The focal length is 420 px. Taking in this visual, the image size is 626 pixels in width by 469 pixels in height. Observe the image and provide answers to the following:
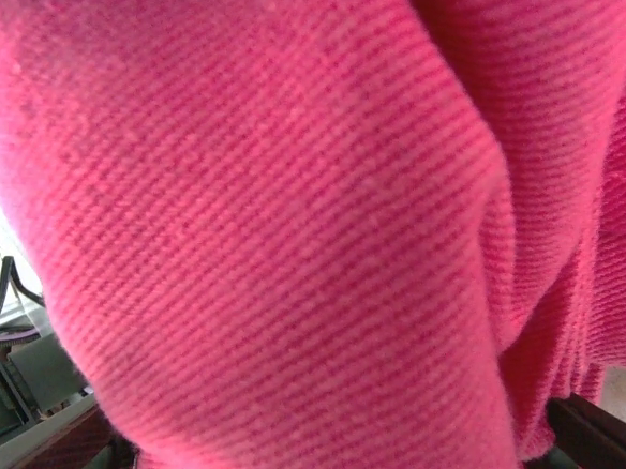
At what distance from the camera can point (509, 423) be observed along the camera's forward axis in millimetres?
67

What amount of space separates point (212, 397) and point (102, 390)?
1.8 cm

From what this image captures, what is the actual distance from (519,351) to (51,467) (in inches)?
3.24

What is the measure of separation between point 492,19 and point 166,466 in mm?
81

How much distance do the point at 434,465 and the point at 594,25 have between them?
0.062 m

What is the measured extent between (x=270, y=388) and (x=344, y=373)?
1.0cm

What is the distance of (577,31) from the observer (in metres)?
0.052

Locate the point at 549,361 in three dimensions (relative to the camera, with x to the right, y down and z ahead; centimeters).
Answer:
(4.4, 2.4, 7.7)

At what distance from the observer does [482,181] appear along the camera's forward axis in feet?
0.177

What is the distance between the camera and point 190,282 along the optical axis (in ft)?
0.183

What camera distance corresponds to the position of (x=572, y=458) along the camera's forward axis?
0.072 m

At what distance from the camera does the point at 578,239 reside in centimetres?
7.1

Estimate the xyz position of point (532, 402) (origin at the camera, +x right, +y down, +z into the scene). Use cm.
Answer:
(4.3, 3.3, 8.0)

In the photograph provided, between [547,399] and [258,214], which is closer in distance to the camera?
[258,214]

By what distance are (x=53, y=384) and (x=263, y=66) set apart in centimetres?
42.8

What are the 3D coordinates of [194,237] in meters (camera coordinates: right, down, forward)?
(-0.015, 0.000, 0.055)

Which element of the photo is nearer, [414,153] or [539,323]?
[414,153]

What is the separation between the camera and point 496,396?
62 mm

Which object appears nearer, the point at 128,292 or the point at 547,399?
the point at 128,292

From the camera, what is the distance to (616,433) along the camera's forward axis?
0.063 m

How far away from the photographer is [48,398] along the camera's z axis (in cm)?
37.6
